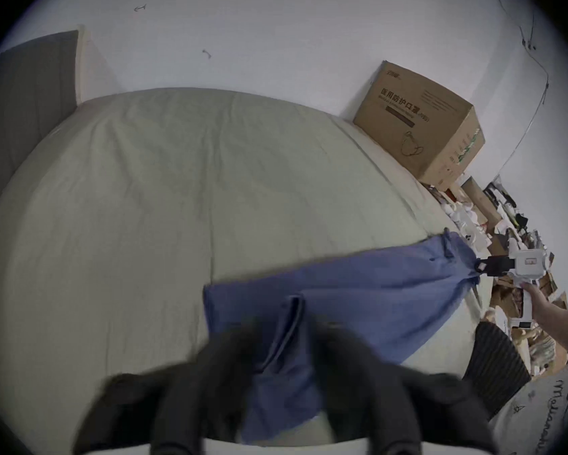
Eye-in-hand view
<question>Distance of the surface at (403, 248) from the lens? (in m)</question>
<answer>0.292 m</answer>
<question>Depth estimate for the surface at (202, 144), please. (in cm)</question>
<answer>33.0 cm</answer>
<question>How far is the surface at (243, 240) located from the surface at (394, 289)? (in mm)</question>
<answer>190 mm</answer>
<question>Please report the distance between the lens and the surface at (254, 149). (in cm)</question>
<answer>37.2 cm</answer>
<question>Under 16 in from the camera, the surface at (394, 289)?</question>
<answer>yes</answer>
